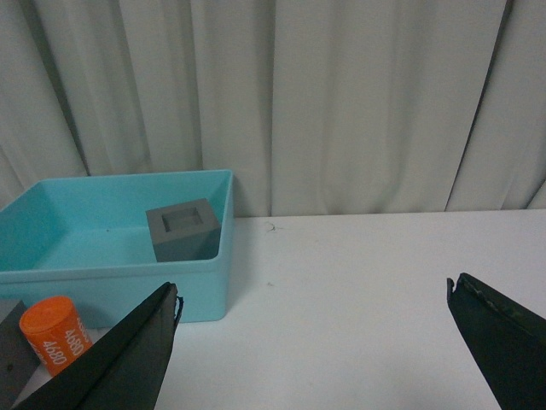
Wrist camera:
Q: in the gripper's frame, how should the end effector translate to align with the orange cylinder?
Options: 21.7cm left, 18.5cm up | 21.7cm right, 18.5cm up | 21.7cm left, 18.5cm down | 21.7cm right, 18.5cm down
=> 21.7cm left, 18.5cm down
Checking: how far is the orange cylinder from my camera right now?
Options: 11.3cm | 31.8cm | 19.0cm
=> 31.8cm
